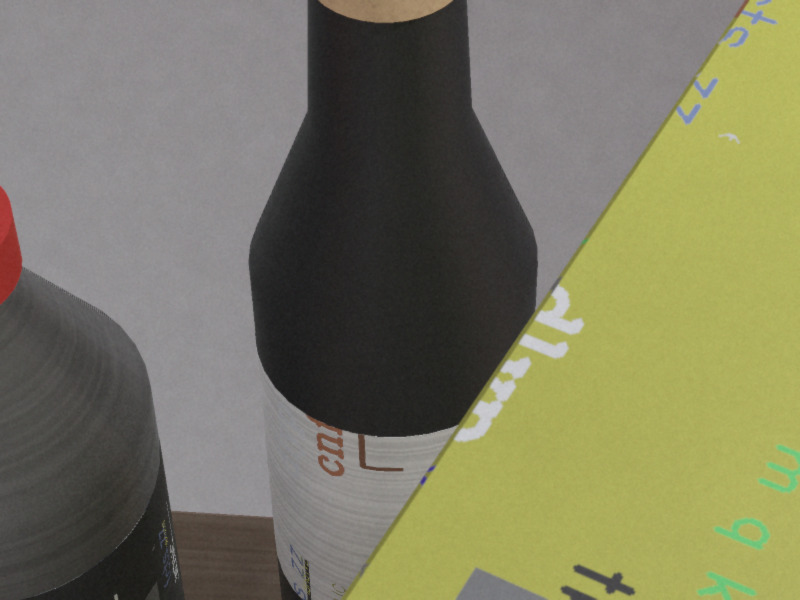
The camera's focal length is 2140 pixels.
Input: Identify whichever of the spot at [77, 545] and the spot at [137, 83] lies farther from the camera.
Output: The spot at [137, 83]
Input: Quick one: depth of the spot at [519, 286]?
Output: Approximately 0.43 m
Input: How much distance separates the camera from the spot at [404, 135]?
Output: Approximately 0.40 m
